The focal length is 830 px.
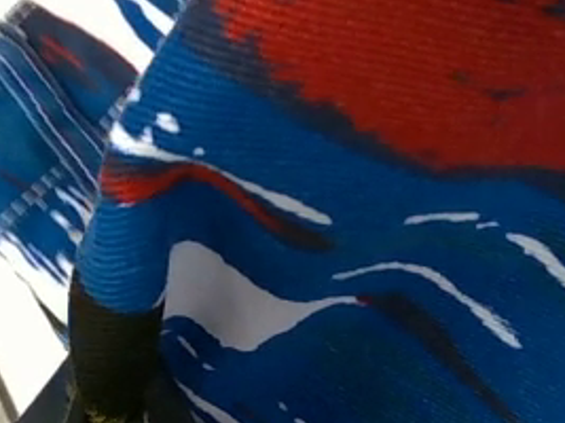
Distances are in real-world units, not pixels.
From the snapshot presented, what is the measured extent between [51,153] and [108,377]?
11.0cm

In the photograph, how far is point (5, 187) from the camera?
200 mm

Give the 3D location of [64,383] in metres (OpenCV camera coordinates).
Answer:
(-0.032, 0.025, 0.116)

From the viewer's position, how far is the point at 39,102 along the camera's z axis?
0.666 feet

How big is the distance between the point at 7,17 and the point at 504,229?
0.437 ft

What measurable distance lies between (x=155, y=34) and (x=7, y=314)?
13.4 centimetres

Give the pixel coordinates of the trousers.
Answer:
(494, 182)

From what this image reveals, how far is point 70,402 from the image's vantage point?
0.11 meters

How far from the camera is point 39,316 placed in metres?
0.28

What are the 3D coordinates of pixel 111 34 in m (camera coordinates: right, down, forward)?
(-0.043, -0.044, 0.207)

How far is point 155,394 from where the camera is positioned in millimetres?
113

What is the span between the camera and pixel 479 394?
0.16 m

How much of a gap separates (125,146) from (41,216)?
0.11m

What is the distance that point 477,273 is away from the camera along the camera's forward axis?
0.508ft

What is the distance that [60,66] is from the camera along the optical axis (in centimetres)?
20.6
